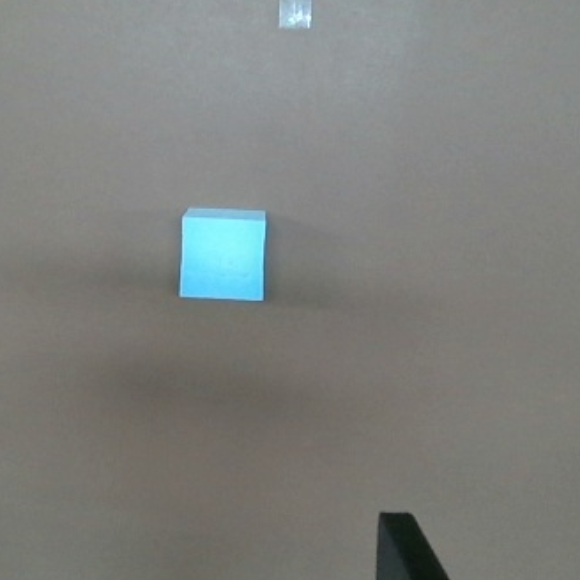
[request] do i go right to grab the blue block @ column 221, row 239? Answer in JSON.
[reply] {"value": true}
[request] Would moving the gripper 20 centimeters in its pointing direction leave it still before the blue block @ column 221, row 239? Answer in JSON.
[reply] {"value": true}
